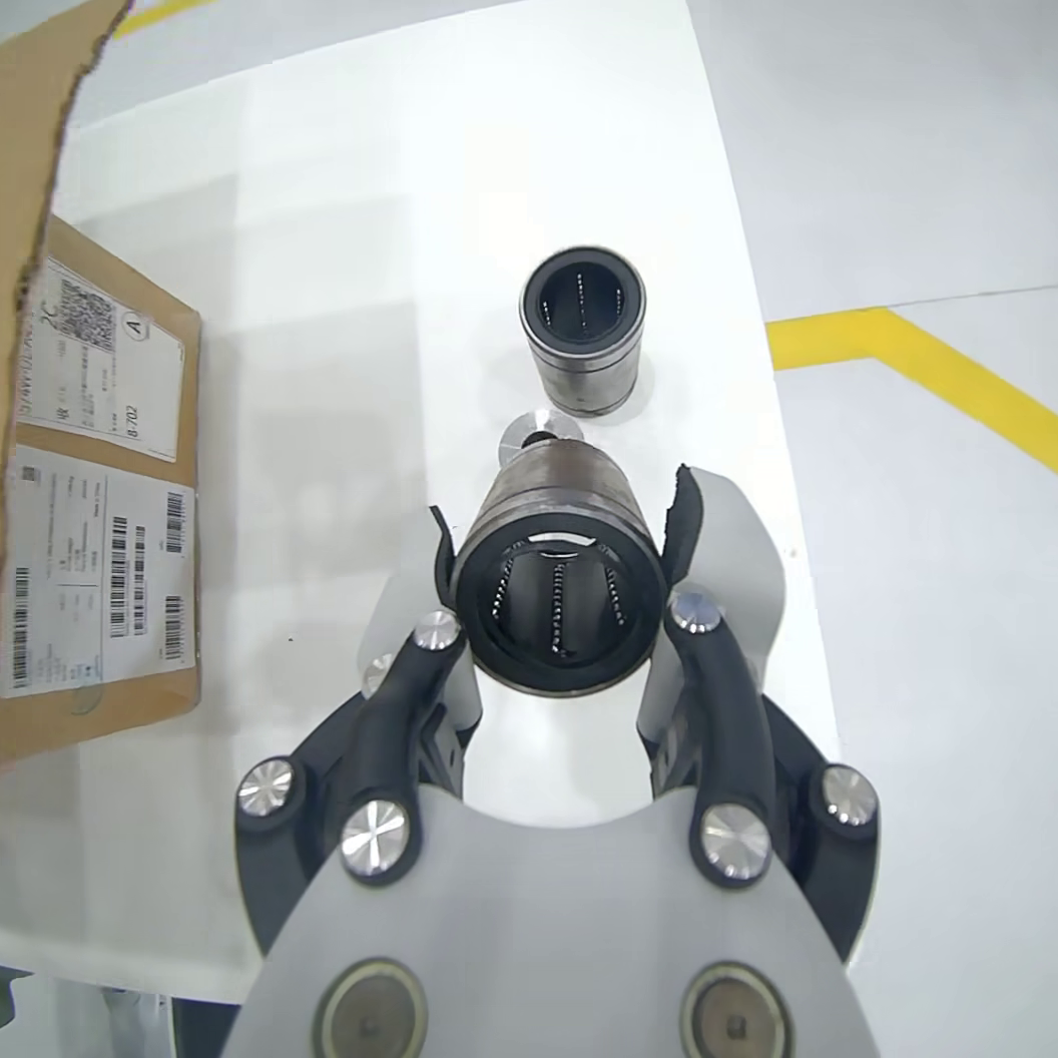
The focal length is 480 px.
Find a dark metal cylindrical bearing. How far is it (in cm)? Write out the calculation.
Location: (581, 310)
Endpoints: (522, 324), (640, 336)
Span in the image = sqrt((640 - 522)^2 + (336 - 324)^2) = 119 px
Real span ≈ 4.8 cm
Distance from the camera = focal length * real span / span in the image = 480 * 4.8 / 119 = 19.4 cm
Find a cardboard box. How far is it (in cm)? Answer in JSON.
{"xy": [74, 527], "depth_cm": 19.7}
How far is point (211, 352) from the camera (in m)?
0.282
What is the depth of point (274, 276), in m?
0.284
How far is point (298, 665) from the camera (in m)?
0.252
